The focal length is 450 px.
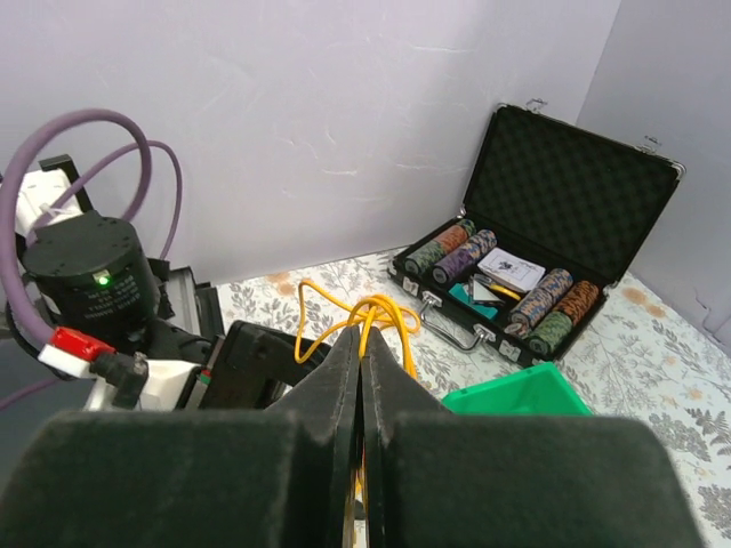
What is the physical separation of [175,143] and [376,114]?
29.5cm

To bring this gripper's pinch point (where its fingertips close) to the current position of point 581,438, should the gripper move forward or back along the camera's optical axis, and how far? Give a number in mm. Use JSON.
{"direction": "back", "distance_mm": 116}

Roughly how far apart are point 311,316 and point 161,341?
415 mm

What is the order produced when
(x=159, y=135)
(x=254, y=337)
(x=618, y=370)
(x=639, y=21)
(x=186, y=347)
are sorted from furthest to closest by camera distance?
1. (x=639, y=21)
2. (x=618, y=370)
3. (x=159, y=135)
4. (x=186, y=347)
5. (x=254, y=337)

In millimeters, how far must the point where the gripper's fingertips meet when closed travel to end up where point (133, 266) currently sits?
158

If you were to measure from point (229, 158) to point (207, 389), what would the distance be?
1.628 feet

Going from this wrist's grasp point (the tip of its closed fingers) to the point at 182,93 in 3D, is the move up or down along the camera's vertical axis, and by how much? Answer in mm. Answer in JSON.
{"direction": "up", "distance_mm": 257}

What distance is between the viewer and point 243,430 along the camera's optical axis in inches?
1.33

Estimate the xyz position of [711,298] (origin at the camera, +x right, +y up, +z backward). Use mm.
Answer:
(539, -31, -693)

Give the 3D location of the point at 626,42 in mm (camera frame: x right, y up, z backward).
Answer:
(427, 387, -726)

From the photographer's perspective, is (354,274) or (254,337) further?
(354,274)

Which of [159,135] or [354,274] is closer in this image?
[159,135]

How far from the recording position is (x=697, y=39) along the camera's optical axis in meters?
0.64

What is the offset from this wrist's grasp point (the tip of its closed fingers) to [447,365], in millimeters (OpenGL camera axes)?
(116, -103, -482)

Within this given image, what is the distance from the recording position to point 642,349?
668 millimetres

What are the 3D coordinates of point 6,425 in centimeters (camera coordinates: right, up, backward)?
(-43.2, -17.6, -53.3)

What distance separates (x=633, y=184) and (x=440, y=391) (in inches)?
16.30

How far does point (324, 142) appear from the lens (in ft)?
2.26

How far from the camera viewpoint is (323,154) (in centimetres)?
70.1

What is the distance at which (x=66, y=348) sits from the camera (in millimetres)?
188

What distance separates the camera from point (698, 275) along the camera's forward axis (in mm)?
704

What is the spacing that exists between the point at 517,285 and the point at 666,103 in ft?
1.19

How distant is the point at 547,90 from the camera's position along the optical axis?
77.5 centimetres

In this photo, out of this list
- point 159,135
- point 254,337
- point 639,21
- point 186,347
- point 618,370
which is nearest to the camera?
point 254,337

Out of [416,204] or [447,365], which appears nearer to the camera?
[447,365]

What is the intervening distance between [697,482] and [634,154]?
433 mm

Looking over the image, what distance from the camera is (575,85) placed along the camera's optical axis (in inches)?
31.00
